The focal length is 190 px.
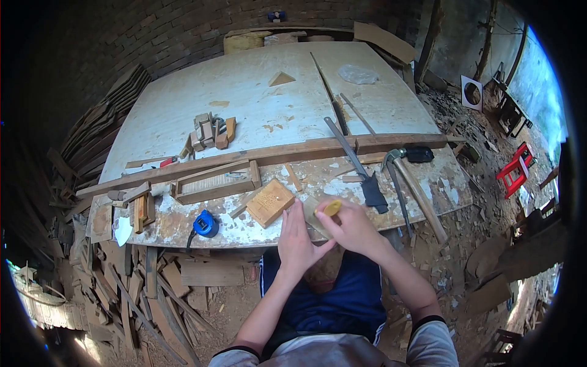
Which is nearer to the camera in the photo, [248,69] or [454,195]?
[454,195]

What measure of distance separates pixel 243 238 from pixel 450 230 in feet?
5.149

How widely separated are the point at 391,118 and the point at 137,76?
2.319 meters

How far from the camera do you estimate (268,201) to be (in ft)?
1.485

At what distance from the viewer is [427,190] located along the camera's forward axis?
1.506 ft

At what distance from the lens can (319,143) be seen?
1.657 feet

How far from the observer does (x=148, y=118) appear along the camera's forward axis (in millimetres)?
774

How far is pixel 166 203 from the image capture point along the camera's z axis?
0.517 m

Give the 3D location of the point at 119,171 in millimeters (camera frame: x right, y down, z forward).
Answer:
(-797, -62, 612)

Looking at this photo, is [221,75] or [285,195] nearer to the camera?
[285,195]

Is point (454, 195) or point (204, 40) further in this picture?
point (204, 40)

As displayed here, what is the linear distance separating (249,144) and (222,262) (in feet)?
2.741

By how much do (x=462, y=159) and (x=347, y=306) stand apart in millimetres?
1988

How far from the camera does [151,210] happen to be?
491mm

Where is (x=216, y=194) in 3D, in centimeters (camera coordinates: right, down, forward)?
(-19.7, 2.7, 48.5)

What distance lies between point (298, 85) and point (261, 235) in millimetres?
640

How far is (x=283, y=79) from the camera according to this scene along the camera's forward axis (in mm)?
750

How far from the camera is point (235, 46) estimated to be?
125.6 centimetres

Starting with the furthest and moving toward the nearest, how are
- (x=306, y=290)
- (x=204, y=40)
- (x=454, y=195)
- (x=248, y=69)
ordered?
(x=204, y=40)
(x=248, y=69)
(x=306, y=290)
(x=454, y=195)

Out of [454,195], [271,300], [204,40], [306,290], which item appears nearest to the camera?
[271,300]

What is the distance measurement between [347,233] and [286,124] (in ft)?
1.427

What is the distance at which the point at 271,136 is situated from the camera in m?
0.602

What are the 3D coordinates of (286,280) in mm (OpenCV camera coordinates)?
(-6, 216, 386)
